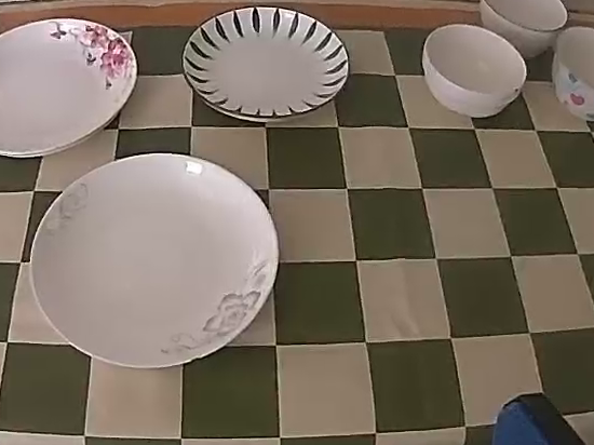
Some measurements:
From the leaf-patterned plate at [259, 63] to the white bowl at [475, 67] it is 0.255 m.
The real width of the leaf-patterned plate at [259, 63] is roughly 0.186 m.
